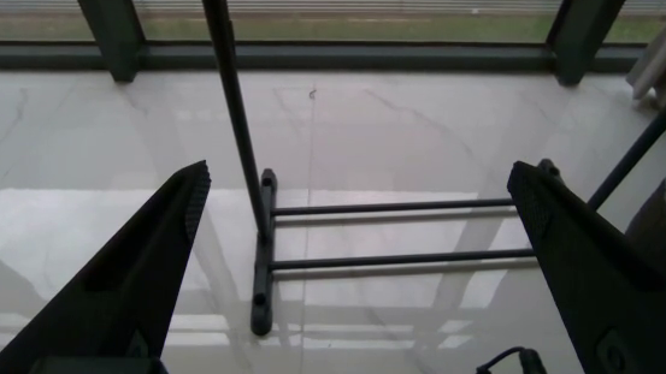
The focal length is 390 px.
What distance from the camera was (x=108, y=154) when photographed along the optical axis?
104.3cm

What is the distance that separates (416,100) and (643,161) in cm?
64.1

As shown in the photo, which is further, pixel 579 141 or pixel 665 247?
pixel 579 141

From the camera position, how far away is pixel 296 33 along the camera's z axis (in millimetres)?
1317

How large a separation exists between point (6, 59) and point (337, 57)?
1.099 m

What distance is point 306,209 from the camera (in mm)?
916

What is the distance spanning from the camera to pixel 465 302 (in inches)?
31.76

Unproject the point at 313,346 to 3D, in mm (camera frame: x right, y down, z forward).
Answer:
(-38, 300, 739)

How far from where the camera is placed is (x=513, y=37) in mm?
1349

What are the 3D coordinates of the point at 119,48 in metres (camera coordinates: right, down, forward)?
(-0.663, -0.430, 1.182)

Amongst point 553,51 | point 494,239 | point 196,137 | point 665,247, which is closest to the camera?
point 665,247

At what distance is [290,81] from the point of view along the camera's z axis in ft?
4.205

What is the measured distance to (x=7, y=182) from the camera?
3.185 ft

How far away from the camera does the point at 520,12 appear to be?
1.291m

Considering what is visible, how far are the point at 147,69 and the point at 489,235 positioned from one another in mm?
1175

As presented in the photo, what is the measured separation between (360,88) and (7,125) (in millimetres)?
1058

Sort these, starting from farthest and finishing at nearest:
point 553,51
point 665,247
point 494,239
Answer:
point 553,51 > point 494,239 > point 665,247

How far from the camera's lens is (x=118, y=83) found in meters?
1.248

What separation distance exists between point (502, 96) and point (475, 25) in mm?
270

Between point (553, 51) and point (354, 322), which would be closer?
point (354, 322)

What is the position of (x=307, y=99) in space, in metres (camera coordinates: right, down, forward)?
(-0.082, -0.277, 1.223)

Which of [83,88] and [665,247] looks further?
[83,88]

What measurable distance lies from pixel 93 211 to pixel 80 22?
2.432ft
